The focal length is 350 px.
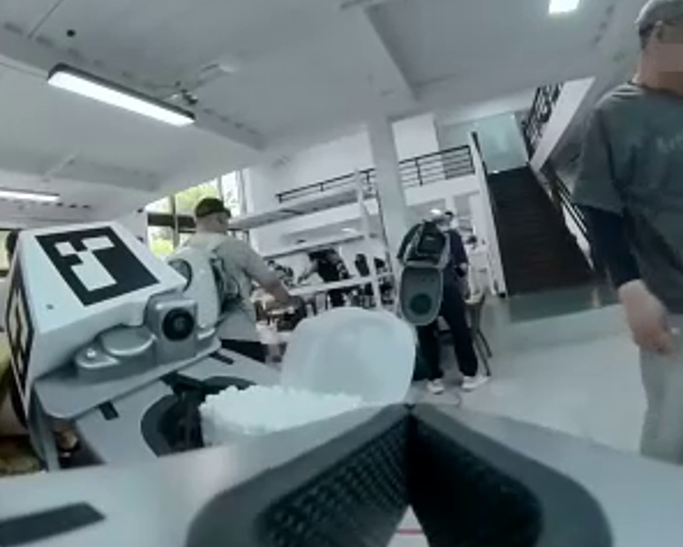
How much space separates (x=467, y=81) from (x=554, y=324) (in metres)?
2.600

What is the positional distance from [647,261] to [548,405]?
5.370 ft

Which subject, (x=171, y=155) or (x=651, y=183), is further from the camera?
(x=171, y=155)

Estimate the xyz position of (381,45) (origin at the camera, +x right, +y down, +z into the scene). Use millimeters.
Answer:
(239, -1669, 2232)

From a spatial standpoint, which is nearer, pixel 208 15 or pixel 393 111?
pixel 208 15

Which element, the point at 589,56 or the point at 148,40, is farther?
the point at 589,56

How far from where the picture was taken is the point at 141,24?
1866 mm

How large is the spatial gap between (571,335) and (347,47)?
11.026 feet

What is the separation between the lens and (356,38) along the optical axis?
7.682 ft

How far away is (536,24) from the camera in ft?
7.112

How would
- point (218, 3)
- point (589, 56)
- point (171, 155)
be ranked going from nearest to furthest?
1. point (218, 3)
2. point (589, 56)
3. point (171, 155)

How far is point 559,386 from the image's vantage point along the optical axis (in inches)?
85.96

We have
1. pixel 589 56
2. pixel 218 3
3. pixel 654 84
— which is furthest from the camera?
pixel 589 56

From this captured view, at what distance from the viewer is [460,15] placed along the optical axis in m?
2.103

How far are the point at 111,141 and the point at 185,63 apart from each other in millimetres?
1583

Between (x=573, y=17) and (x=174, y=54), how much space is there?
3233mm

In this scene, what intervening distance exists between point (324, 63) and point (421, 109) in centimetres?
111.7

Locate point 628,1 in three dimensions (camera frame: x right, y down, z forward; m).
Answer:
(2.092, -2.057, 1.588)

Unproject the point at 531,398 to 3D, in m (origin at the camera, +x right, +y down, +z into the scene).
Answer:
(1.292, 0.914, 2.176)

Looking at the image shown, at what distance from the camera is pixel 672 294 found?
2.290 feet

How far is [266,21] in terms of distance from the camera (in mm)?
2065

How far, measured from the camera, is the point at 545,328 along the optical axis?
3082mm

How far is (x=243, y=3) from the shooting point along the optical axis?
1.854 m
